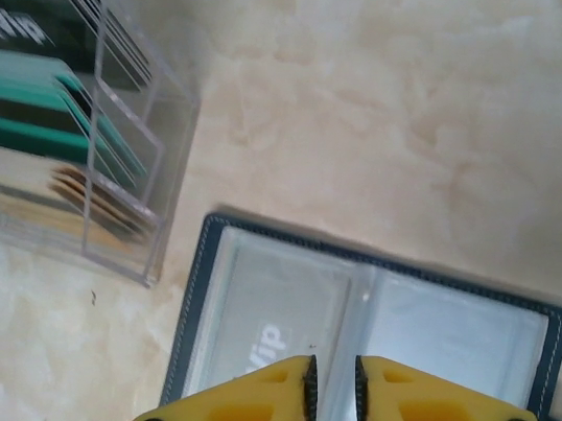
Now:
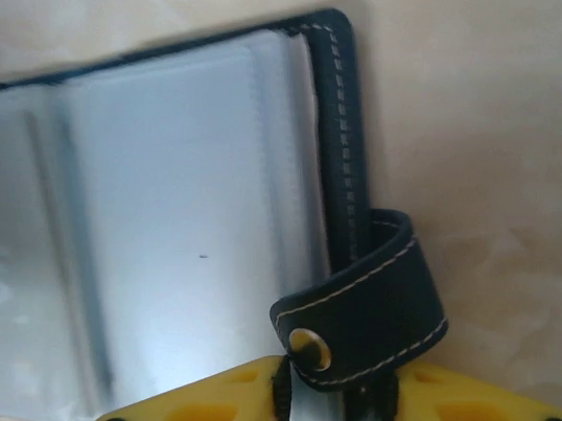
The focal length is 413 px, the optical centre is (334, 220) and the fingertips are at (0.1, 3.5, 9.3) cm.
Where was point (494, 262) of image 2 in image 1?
out of view
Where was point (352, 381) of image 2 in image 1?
out of view
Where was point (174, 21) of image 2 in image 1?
[459, 262]
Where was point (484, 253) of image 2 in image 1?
out of view
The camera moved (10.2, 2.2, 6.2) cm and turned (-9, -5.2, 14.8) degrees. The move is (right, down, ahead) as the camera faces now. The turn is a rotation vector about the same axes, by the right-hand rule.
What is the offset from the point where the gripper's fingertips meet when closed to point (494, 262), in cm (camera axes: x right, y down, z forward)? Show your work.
In image 1: out of view, so can't triangulate
Depth ≈ 8.4 cm
Right of the camera = (x - centre x) * depth / focal length = (494 - 334) * 8.4 / 413 = 3.3 cm
Down from the camera = (y - centre y) * depth / focal length = (262 - 220) * 8.4 / 413 = 0.9 cm
Offset = (right, down, depth) - fingertips = (3.3, 0.9, 8.4) - (0.1, 3.5, 9.3) = (3.2, -2.6, -0.9) cm
Would closing now pinch that exact spot? no
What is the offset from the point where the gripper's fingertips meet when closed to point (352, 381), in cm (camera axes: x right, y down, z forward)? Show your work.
In image 1: out of view, so can't triangulate
Depth ≈ 7.9 cm
Right of the camera = (x - centre x) * depth / focal length = (352 - 334) * 7.9 / 413 = 0.3 cm
Down from the camera = (y - centre y) * depth / focal length = (381 - 220) * 7.9 / 413 = 3.1 cm
Offset = (right, down, depth) - fingertips = (0.3, 3.1, 7.9) - (0.1, 3.5, 9.3) = (0.2, -0.4, -1.4) cm
Would closing now pinch that exact spot? yes
